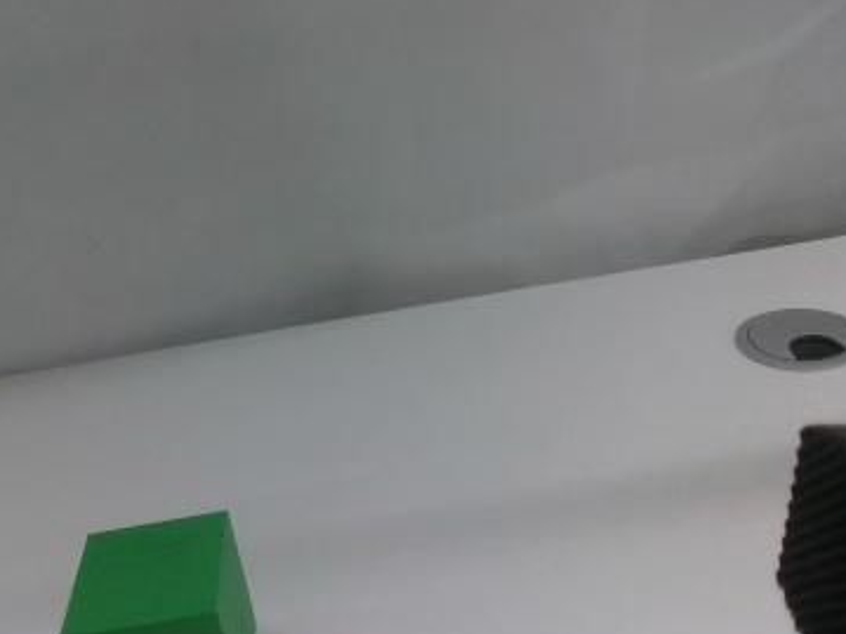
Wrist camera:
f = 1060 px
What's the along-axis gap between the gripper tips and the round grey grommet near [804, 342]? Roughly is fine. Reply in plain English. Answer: The fingertips would come level with the round grey grommet near [804, 342] after a forward move of 0.35 m.
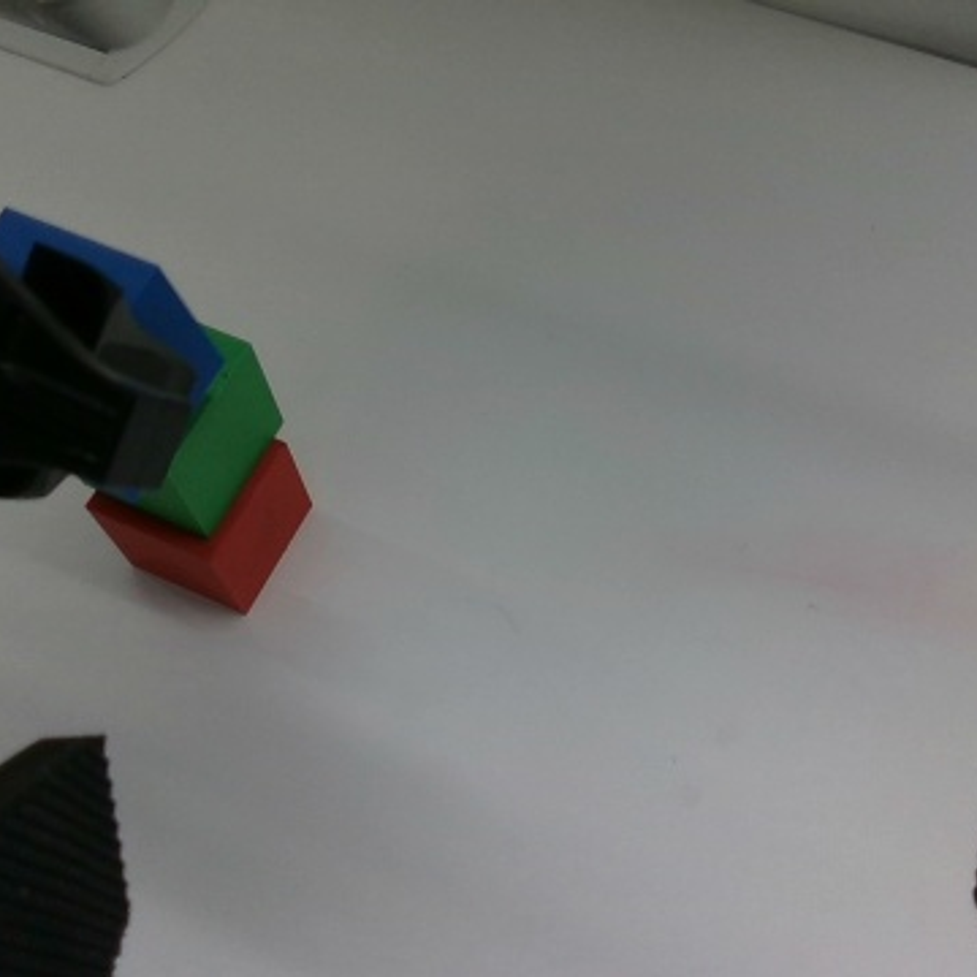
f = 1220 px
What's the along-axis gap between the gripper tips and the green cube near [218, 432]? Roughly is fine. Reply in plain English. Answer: The fingertips would come level with the green cube near [218, 432] after a forward move of 0.28 m.
